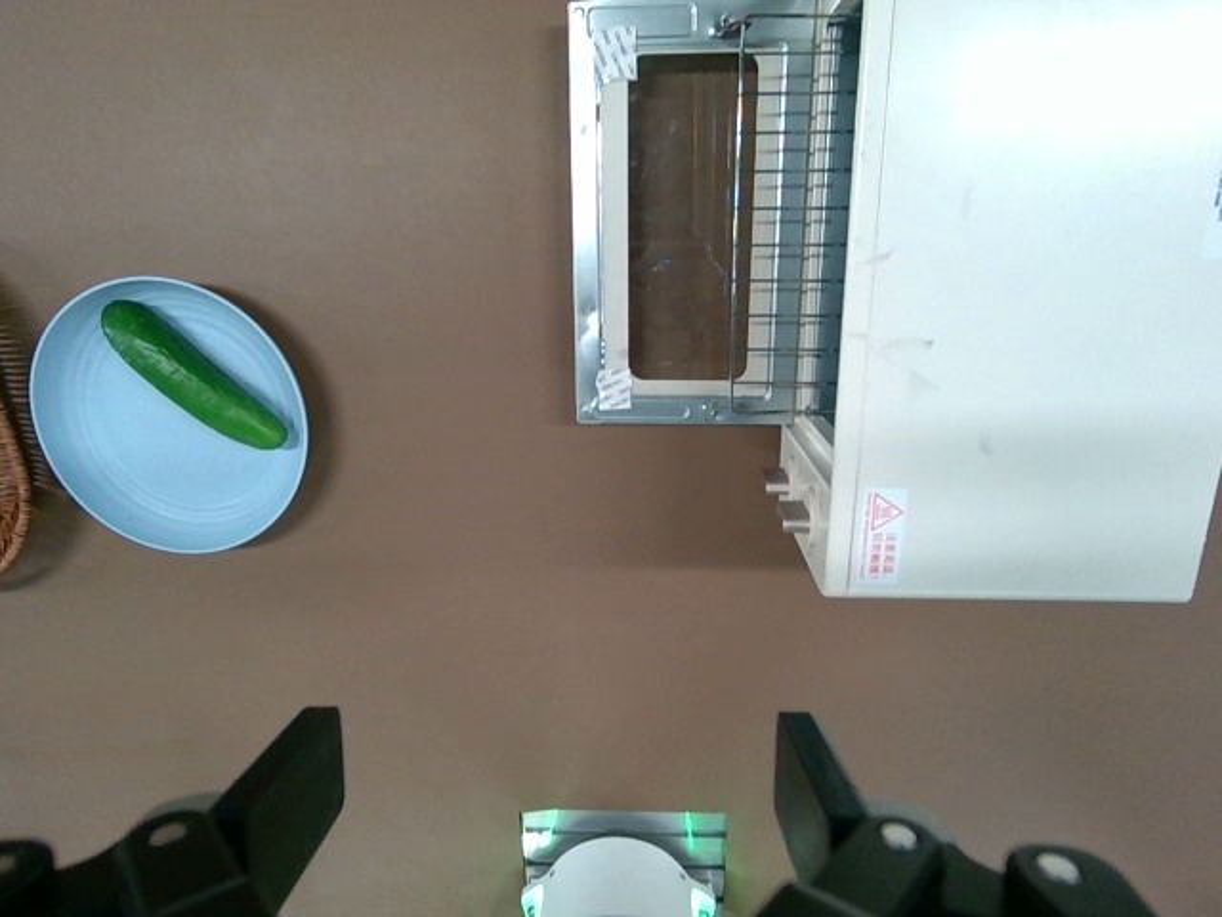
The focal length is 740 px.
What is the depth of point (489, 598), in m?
0.65
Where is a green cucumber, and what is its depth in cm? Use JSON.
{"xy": [172, 363], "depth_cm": 55.7}
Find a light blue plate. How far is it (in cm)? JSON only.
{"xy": [180, 488], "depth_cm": 62.0}
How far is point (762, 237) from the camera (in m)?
0.52
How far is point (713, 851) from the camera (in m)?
0.71
